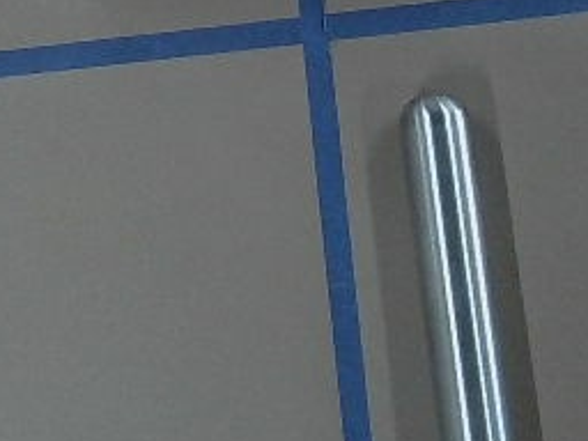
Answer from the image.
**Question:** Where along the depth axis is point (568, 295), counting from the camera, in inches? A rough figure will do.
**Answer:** 15 inches

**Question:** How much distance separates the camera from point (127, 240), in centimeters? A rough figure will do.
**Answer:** 39 centimeters

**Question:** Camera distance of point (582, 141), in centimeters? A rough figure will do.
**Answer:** 38 centimeters

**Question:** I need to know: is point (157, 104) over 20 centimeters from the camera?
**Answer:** Yes

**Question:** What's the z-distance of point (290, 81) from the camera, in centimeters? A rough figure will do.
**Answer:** 38 centimeters

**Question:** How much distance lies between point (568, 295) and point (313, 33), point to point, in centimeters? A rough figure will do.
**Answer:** 13 centimeters

